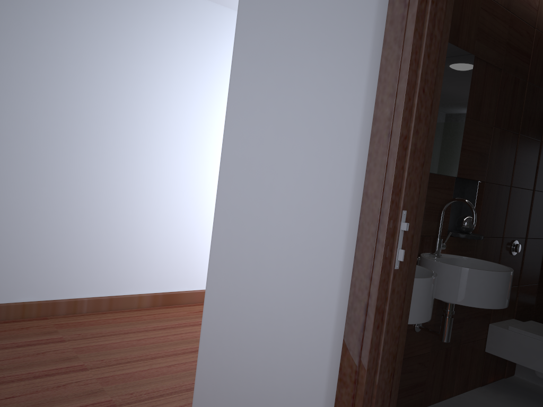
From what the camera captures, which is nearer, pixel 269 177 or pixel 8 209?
pixel 269 177

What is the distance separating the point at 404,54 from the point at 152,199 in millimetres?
2883

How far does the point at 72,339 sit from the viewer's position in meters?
2.91

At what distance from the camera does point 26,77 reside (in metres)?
3.01

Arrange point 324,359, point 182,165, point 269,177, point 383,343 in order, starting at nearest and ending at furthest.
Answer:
1. point 383,343
2. point 324,359
3. point 269,177
4. point 182,165

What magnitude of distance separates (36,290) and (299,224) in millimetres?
2549

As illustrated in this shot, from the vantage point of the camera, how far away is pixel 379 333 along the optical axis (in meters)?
1.10

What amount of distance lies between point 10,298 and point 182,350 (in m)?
1.21

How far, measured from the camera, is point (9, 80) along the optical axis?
9.69ft

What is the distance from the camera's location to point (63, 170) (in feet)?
10.6

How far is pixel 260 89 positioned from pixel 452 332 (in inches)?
74.5

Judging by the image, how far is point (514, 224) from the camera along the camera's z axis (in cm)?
296

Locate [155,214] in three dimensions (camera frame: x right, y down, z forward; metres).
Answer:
(-0.91, 0.08, 3.67)

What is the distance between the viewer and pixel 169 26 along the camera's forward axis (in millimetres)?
3559

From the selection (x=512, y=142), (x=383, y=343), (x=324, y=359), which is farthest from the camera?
(x=512, y=142)

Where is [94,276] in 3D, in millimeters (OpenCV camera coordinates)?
(-1297, 533, 3438)

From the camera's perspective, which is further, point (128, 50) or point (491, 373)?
point (128, 50)

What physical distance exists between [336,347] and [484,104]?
6.27 feet

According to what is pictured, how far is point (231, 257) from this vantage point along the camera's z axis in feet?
5.33

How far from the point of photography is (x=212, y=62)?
3.82 m

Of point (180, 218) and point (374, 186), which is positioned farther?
point (180, 218)

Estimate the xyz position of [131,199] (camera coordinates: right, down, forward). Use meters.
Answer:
(-1.05, -0.03, 3.54)

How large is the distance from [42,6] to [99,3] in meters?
0.38
